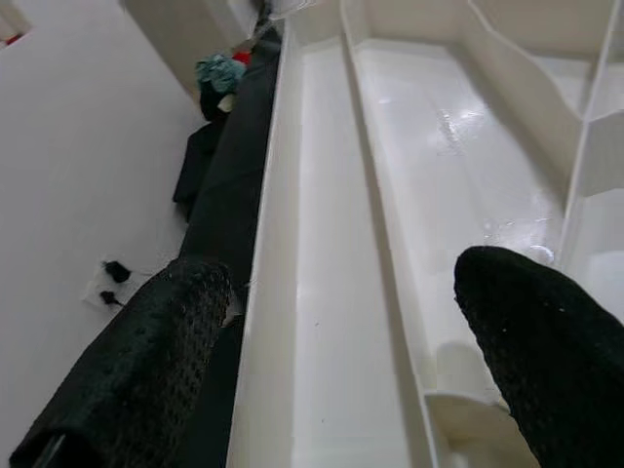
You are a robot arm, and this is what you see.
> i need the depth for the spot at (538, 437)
Its depth is about 70 mm.
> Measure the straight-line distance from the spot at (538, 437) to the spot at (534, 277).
29 mm
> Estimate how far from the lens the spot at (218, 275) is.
Roughly 93 mm from the viewpoint.
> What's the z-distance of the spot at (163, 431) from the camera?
65 mm, roughly.
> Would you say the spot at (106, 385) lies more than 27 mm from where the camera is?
Yes
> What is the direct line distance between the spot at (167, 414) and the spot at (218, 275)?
About 34 mm, straight-line.
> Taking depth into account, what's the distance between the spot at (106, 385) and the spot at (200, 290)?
30 mm or so.
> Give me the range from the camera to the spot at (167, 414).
Close to 66 mm.
